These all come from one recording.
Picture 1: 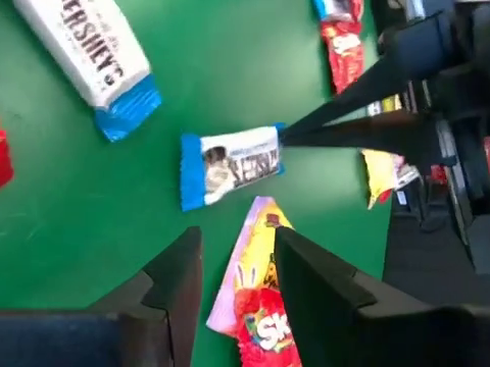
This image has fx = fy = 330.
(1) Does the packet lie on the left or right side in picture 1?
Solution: Left.
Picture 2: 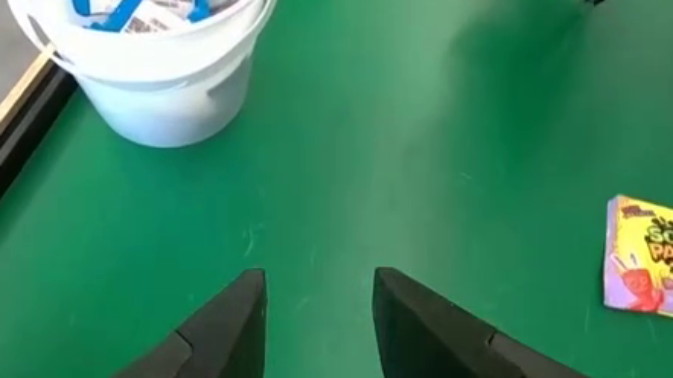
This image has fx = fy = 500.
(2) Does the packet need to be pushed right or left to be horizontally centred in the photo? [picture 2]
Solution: Left.
